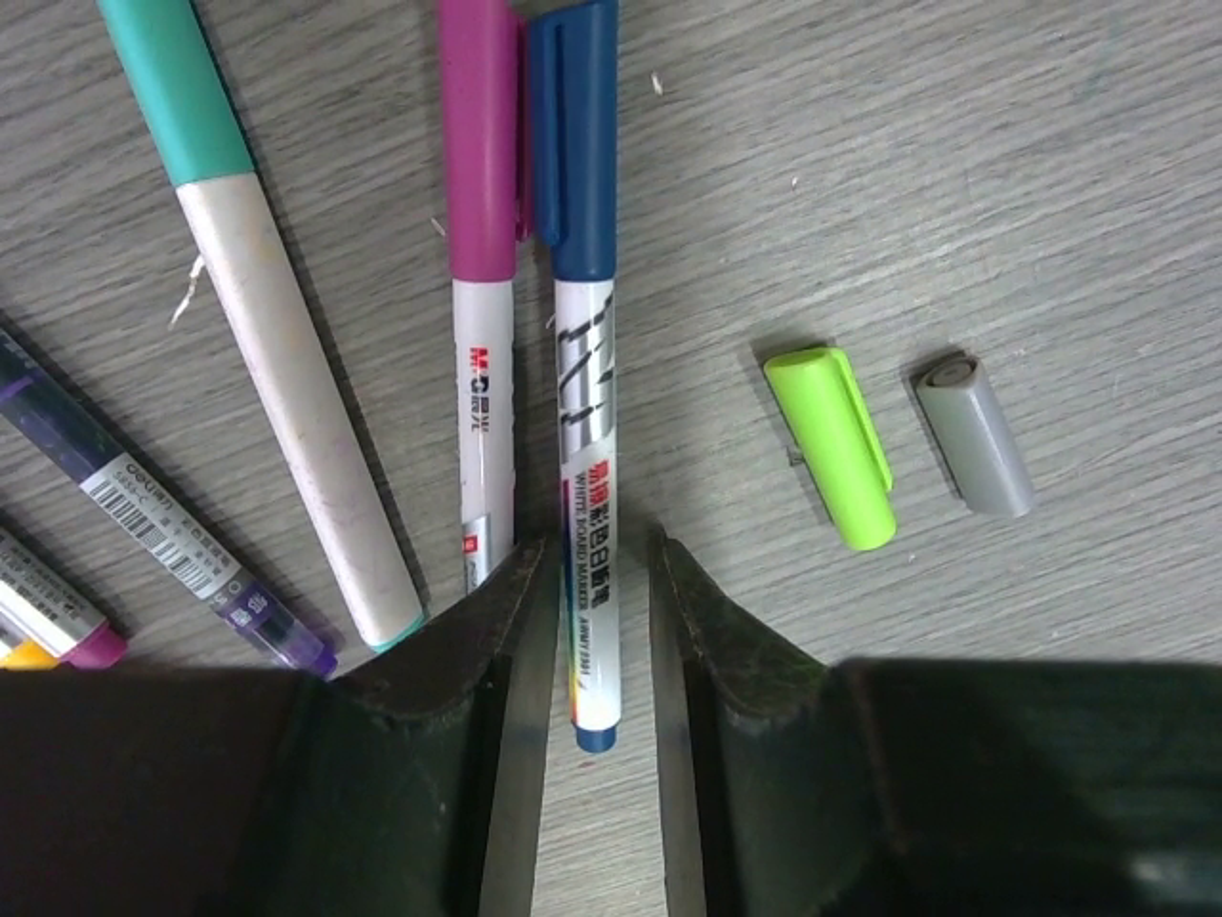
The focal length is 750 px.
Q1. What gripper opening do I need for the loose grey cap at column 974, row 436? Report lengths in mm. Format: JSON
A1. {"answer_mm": 12}

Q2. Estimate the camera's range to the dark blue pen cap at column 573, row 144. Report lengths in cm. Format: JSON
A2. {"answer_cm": 10.9}

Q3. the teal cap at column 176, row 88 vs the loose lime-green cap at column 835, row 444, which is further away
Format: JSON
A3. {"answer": "loose lime-green cap"}

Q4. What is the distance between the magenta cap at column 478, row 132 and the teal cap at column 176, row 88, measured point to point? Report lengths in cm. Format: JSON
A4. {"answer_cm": 4.5}

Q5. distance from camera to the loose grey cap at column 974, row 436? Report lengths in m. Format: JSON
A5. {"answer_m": 0.134}

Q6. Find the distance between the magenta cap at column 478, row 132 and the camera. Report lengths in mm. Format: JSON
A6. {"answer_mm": 111}

